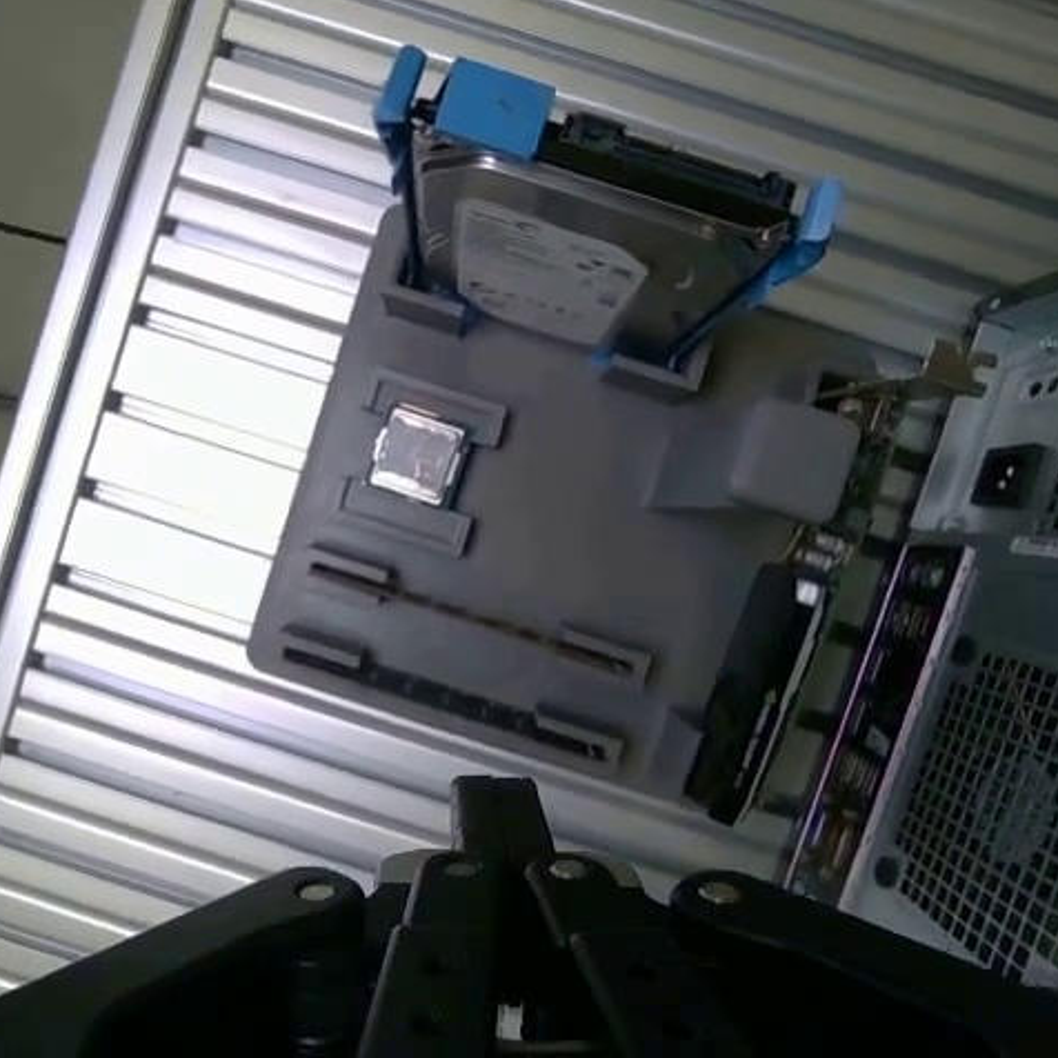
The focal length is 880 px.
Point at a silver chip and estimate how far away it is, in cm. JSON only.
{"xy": [418, 452], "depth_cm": 35.7}
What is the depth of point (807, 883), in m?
0.349
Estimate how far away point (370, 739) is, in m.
0.379
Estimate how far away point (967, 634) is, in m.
0.303
